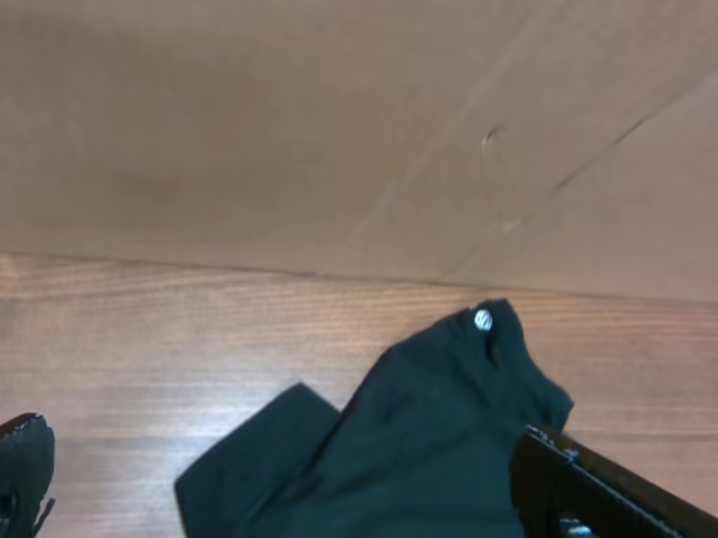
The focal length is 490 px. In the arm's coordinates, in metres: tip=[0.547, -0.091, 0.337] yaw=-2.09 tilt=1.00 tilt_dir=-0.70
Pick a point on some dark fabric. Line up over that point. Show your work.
Dark fabric: pixel (392, 470)
Going straight down, the gripper lands at: (168, 520)
Offset right in the picture ≈ 0.197 m
Offset up in the picture ≈ 0.045 m
Picture right, in the arm's axes = (cos(yaw), sin(yaw)) = (cos(-2.09), sin(-2.09)) = (-0.496, -0.868)
Picture up, in the arm's axes = (-sin(yaw), cos(yaw)) = (0.868, -0.496)
Move = offset right * picture right + offset up * picture up = 0.197 * (-0.496, -0.868) + 0.045 * (0.868, -0.496) = (-0.059, -0.193) m
Goal = tip + move = (0.547, -0.091) + (-0.059, -0.193) = (0.488, -0.284) m
Length of the move = sqrt((-0.059)^2 + (-0.193)^2) = 0.202 m
Lined up already (within 0.02 m)? 0.202 >= 0.02, so no
